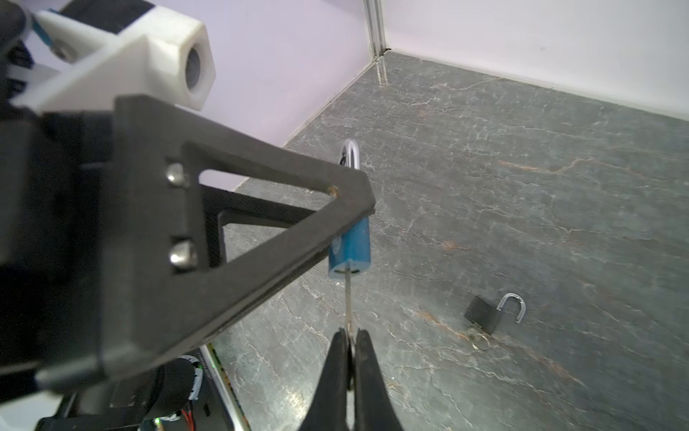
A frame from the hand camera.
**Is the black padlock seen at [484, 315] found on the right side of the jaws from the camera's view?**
Yes

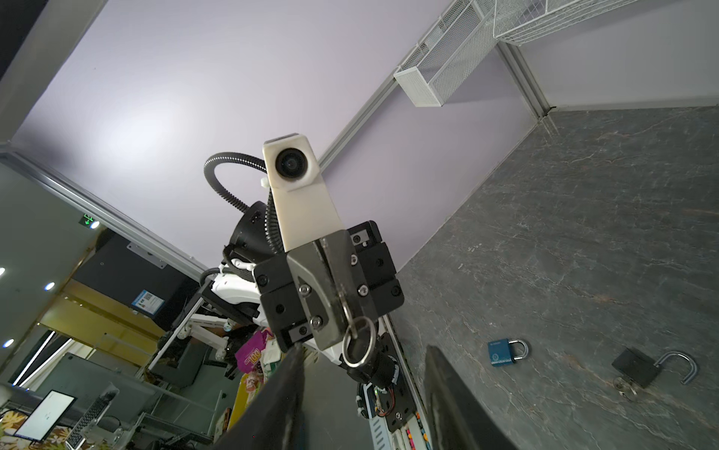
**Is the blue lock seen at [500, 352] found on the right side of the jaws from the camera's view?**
Yes

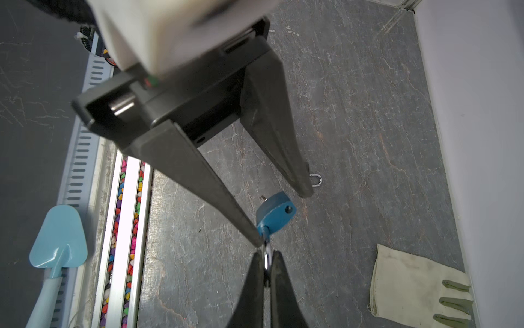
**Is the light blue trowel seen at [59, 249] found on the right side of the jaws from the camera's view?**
No

